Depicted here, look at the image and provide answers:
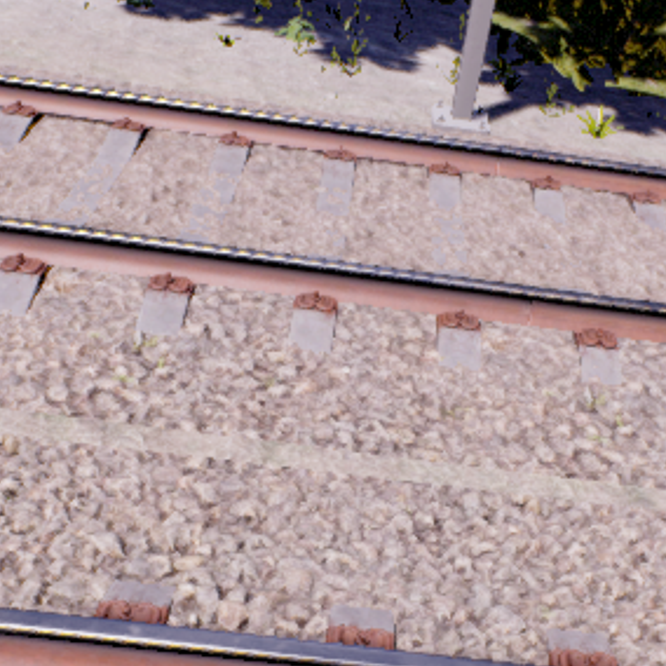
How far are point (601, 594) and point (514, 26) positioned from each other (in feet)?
22.9

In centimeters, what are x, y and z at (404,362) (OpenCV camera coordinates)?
(38, 18, 395)

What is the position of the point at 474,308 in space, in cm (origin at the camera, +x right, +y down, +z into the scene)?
(80, -11, 425)

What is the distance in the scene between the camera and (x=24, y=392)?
3.59 metres

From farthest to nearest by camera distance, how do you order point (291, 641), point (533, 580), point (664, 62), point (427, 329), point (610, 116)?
point (664, 62) > point (610, 116) > point (427, 329) > point (533, 580) > point (291, 641)

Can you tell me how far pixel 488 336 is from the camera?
4156 mm

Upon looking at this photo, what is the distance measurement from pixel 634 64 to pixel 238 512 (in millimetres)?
7462

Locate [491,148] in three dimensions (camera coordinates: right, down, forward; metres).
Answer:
(1.20, -1.31, 5.94)

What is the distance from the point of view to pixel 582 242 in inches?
210

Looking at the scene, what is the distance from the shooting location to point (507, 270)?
4.87 m

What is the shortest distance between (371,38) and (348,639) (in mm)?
8407

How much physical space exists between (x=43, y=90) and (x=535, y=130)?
434 cm

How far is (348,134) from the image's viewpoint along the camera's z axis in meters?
5.99

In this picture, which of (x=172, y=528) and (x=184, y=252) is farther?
(x=184, y=252)

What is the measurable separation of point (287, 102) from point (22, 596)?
5.82m

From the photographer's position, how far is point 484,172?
599 centimetres

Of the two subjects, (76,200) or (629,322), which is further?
(76,200)

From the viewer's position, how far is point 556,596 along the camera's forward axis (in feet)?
8.91

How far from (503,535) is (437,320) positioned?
148 cm

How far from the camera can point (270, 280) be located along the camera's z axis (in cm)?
427

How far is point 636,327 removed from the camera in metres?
4.23

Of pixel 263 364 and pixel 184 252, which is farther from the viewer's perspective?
pixel 184 252

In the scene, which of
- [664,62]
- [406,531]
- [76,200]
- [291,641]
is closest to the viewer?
[291,641]
